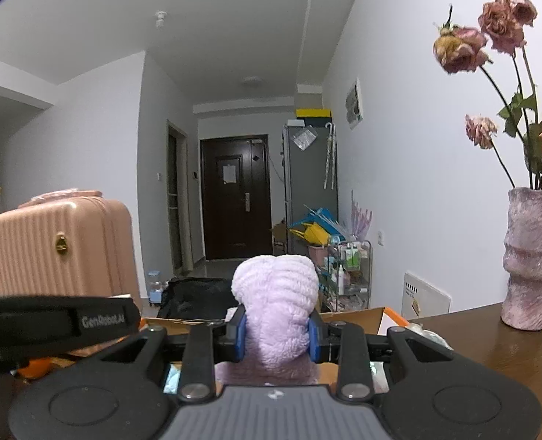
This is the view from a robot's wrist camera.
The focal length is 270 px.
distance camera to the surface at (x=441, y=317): 0.41 m
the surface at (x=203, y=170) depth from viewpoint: 4.66 m
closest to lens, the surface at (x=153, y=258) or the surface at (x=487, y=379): The surface at (x=487, y=379)
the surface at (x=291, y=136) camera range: 2.85 m
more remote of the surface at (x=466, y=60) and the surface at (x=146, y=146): The surface at (x=146, y=146)
